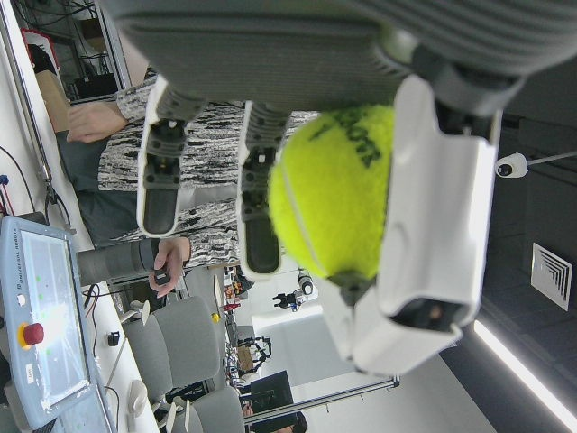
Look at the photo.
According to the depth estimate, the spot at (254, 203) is 19.7 centimeters from the camera.
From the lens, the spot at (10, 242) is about 60.3 centimeters away.
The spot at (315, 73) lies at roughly 9.0 centimeters from the camera.
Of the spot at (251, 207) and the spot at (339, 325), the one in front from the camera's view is the spot at (339, 325).
